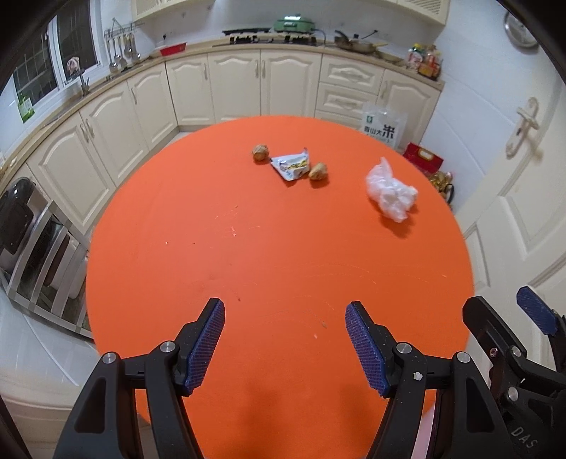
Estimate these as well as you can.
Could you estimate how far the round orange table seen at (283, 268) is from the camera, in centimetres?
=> 24.7 cm.
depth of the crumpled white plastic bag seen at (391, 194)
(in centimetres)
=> 26.4 cm.
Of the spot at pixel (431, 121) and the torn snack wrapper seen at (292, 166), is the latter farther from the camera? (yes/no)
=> No.
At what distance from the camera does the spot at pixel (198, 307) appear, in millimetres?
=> 217 mm.
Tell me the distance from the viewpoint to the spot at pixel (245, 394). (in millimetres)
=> 171 mm.
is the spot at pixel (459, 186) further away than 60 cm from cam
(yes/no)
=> Yes.
